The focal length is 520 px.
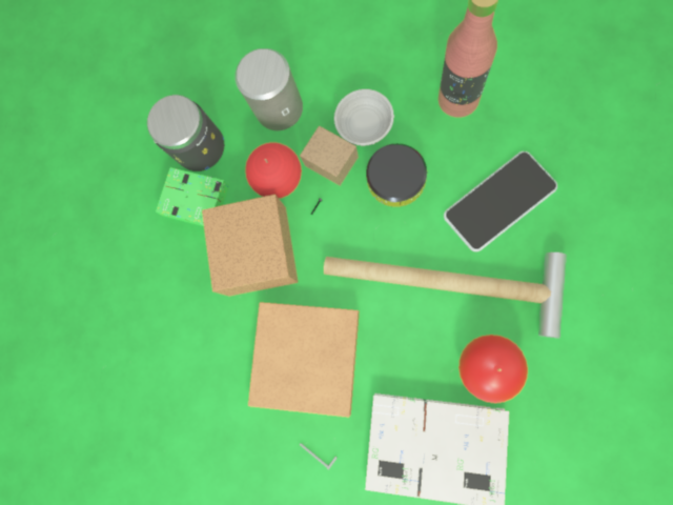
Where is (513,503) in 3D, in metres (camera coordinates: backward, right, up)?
(-0.656, 0.225, -0.319)

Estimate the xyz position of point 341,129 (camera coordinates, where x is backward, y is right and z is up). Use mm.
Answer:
(-751, 7, 179)

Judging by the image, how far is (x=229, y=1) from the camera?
0.831 m

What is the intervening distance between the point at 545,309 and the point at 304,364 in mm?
324

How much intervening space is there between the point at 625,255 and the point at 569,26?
1.129 ft

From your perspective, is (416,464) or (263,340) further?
(263,340)

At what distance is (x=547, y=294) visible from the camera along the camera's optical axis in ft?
2.201

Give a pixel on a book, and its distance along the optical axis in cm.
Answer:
(437, 450), 65.2 cm

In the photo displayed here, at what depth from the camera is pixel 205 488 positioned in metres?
0.703

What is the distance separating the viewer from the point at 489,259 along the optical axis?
71.2 centimetres

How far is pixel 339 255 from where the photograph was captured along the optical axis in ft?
2.421

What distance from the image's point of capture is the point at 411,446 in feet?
2.154

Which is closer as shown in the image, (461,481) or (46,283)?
(461,481)

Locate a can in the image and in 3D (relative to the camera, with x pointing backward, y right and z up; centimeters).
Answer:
[269, 88], at (-67.5, -8.7, 21.4)

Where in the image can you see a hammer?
(471, 284)

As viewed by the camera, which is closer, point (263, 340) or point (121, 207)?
point (263, 340)

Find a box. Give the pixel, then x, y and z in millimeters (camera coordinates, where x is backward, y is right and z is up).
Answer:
(304, 359), at (-689, -43, -143)

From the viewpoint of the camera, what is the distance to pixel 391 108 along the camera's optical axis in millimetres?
739

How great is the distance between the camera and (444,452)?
651 millimetres

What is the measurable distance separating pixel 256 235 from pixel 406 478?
36.6cm

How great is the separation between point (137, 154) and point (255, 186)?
225 mm
